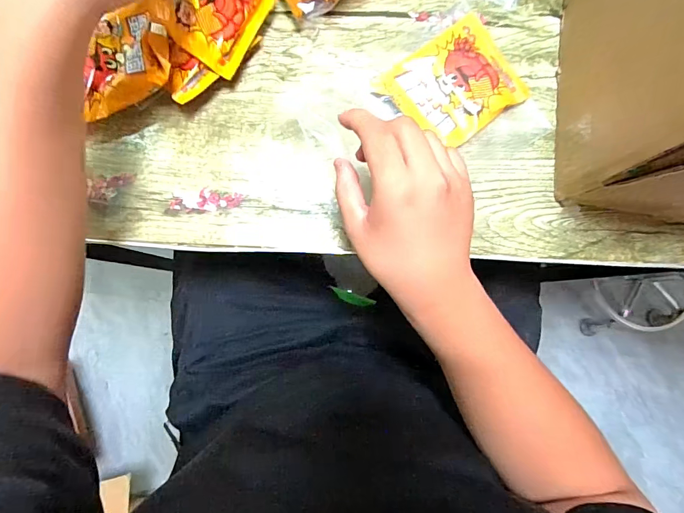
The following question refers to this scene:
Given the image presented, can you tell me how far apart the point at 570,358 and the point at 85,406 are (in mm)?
1271

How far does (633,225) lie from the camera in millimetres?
379

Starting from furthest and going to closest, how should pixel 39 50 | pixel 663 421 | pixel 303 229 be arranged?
pixel 663 421 → pixel 303 229 → pixel 39 50

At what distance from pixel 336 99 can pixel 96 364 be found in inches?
39.64

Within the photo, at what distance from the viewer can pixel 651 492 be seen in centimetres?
109.4

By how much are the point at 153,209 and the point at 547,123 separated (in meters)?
0.367

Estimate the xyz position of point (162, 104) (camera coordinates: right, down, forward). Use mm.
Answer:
(-165, -140, 368)

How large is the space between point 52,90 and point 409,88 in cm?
27.2

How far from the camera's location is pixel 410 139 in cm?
26.2

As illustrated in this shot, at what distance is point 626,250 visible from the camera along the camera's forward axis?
370 mm

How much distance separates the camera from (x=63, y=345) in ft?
0.913

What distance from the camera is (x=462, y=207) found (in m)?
0.274

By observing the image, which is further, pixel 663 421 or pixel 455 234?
pixel 663 421

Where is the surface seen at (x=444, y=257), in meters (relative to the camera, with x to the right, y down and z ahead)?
(0.066, 0.001, 0.261)

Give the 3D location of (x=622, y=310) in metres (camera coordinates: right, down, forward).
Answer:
(0.697, 0.137, 1.008)

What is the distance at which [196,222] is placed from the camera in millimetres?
358

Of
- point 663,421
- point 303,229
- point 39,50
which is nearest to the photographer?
point 39,50

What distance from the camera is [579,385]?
1.077 meters

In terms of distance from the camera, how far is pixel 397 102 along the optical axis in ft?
1.206

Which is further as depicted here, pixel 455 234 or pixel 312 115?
pixel 312 115

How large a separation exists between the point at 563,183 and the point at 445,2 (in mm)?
204

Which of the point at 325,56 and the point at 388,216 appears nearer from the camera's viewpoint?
the point at 388,216

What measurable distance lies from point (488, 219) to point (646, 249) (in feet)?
0.480
